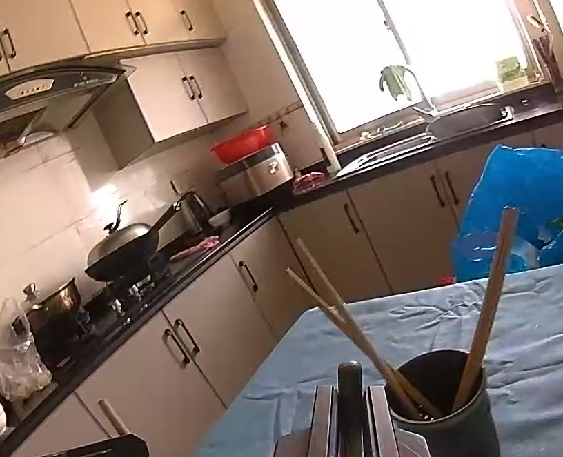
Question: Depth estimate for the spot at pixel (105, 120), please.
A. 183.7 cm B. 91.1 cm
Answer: A.

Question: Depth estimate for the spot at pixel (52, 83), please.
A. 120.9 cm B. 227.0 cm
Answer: A.

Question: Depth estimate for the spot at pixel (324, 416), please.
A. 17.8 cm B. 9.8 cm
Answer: B.

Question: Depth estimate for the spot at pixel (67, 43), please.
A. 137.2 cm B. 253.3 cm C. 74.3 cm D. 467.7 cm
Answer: A.

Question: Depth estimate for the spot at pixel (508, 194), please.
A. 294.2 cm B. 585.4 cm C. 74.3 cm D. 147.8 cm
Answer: C.

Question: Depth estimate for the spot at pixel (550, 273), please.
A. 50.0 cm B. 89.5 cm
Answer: A.

